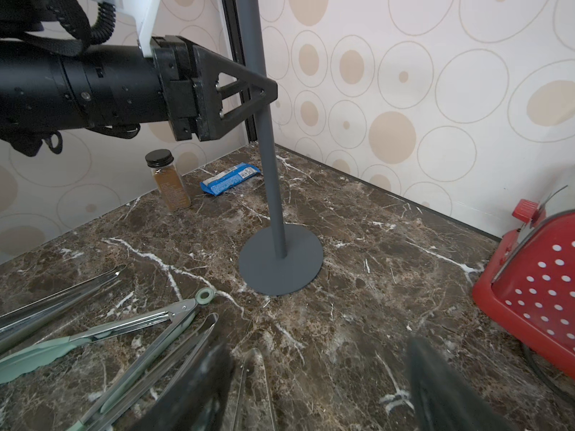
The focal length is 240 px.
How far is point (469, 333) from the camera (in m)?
0.315
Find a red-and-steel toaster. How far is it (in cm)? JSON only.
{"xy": [569, 284], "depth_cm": 24.0}
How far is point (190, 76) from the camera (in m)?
0.193
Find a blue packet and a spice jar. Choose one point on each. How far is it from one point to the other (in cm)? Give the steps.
Blue packet: at (237, 174), depth ≈ 56.2 cm
Spice jar: at (160, 157), depth ≈ 42.8 cm
Gap in the image plane ≈ 9.2 cm
Depth gap = 56.2 - 42.8 = 13.4 cm
Distance = √(gap in the image plane² + depth gap²) = √(9.2² + 13.4²) = 16.3 cm
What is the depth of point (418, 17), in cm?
38.7
